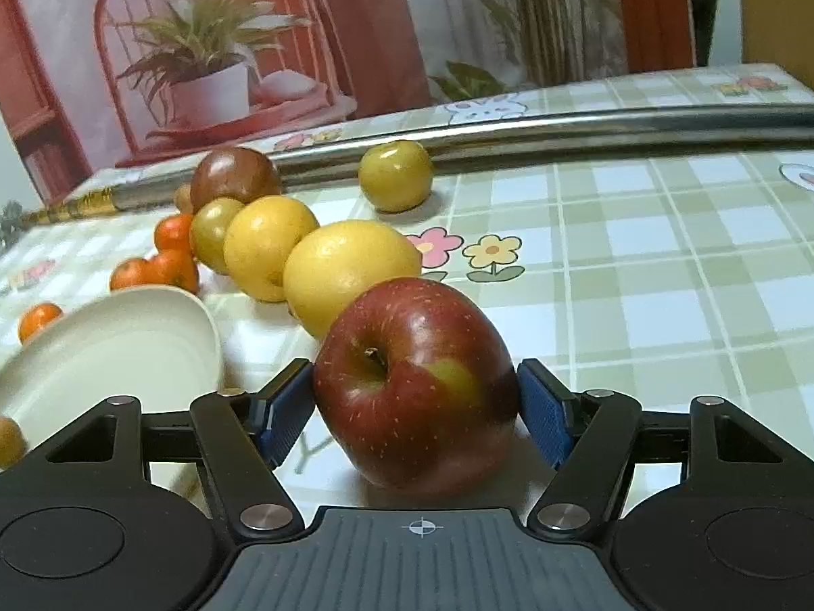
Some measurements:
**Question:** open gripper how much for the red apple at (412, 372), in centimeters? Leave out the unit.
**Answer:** 4.9

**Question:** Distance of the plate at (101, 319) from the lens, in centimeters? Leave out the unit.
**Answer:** 26.7

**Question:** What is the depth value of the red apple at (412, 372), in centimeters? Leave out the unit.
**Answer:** 11.3

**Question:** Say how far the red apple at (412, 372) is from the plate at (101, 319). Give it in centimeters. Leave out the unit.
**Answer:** 24.8

